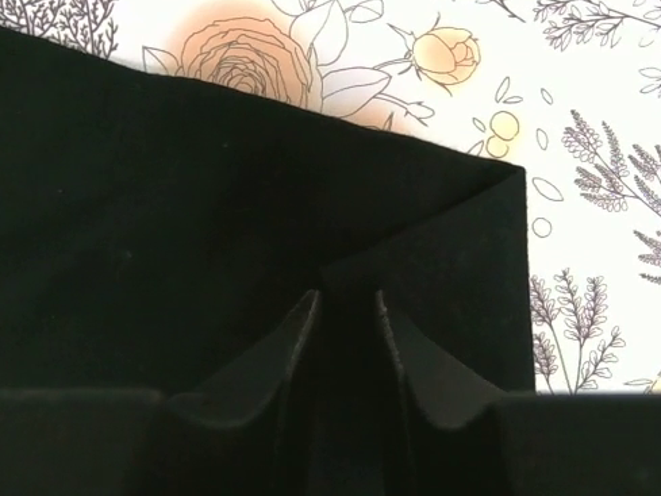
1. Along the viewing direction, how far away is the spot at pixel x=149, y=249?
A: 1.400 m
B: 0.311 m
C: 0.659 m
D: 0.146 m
D
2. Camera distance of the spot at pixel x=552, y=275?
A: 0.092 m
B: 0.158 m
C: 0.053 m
B
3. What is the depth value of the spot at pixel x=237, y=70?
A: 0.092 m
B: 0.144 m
B
